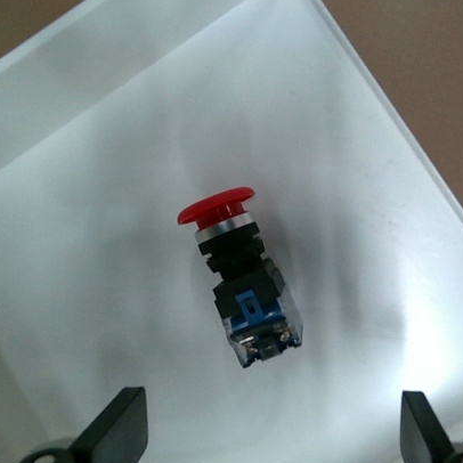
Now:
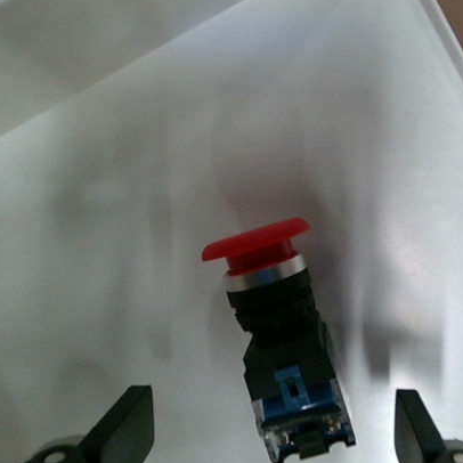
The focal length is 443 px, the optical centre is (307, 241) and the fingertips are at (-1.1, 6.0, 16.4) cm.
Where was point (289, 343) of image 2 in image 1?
[244, 275]
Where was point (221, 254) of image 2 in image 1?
[191, 217]
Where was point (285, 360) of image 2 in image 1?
[243, 287]
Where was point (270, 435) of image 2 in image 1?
[238, 344]
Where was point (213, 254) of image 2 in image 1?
[185, 217]
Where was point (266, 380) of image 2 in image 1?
[230, 303]
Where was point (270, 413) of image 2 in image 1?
[236, 327]
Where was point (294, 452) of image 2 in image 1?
[258, 358]
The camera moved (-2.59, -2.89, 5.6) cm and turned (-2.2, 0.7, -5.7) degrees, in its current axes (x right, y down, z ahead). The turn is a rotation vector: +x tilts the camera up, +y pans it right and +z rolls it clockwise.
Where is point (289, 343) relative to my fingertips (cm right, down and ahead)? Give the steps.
Same point in image 1: (244, 275)
Lens distortion: small
With the camera's turn undone = (244, 275) rotated by (2.2, -0.7, 5.7) degrees = (236, 251)
Parallax in y = 251 - 343 = -92 px
Pixels from centre = 251 - 241 = 10 px
Depth = (focal length * move down - pixels from centre * move ahead) / parallax = (443 * (-2.89) - 10 * 5.6) / (-92) = (-1280.27 - 56) / (-92) = -1336.27 / (-92) = 14.5 cm
Right of the camera = (x - centre x) * depth / focal length = (289 - 307) * 14.5 / 443 = -0.6 cm
Down from the camera = (y - centre y) * depth / focal length = (343 - 241) * 14.5 / 443 = 3.3 cm
Offset = (right, down, depth) - fingertips = (-0.6, 3.3, 14.5) - (-1.1, 6.0, 16.4) = (0.5, -2.7, -1.9) cm
Would closing now pinch that exact spot? no
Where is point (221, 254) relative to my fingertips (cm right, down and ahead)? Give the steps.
Same point in image 1: (191, 217)
Lens distortion: small
With the camera's turn undone = (191, 217) rotated by (2.2, -0.7, 5.7) degrees = (189, 188)
Parallax in y = 188 - 254 = -66 px
Pixels from centre = 188 - 241 = -53 px
Depth = (focal length * move down - pixels from centre * move ahead) / parallax = (443 * (-2.89) - (-53) * 5.6) / (-66) = (-1280.27 - (-296.8)) / (-66) = -983.47 / (-66) = 14.9 cm
Right of the camera = (x - centre x) * depth / focal length = (221 - 307) * 14.9 / 443 = -2.9 cm
Down from the camera = (y - centre y) * depth / focal length = (254 - 241) * 14.9 / 443 = 0.4 cm
Offset = (right, down, depth) - fingertips = (-2.9, 0.4, 14.9) - (-1.1, 6.0, 16.4) = (-1.8, -5.6, -1.5) cm
Would closing now pinch that exact spot? no
